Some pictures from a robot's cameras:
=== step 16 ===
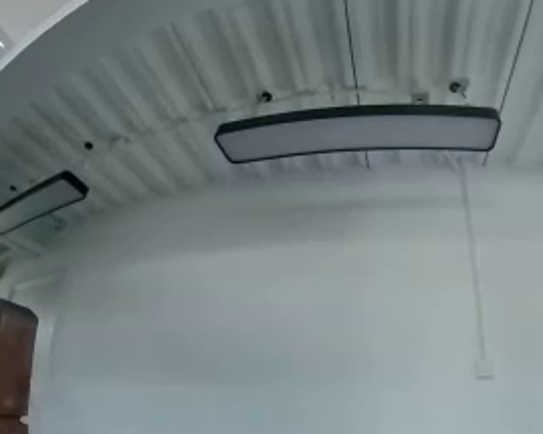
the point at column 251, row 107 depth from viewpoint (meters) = 1.8
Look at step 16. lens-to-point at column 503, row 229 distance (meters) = 1.4
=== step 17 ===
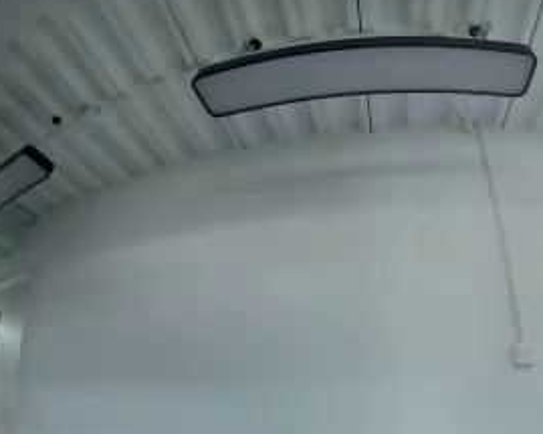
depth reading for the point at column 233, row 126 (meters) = 1.9
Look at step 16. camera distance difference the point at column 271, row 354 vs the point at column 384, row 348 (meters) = 0.2
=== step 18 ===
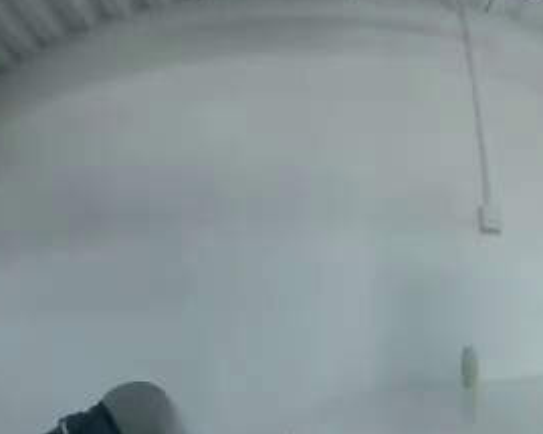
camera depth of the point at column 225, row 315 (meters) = 1.0
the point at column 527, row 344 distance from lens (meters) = 0.7
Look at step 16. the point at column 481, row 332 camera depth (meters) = 1.1
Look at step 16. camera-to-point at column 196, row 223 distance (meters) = 2.2
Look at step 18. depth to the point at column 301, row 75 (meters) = 1.3
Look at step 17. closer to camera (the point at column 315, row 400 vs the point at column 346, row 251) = point at column 315, row 400
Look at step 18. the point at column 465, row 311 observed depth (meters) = 0.8
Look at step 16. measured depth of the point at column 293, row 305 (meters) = 1.6
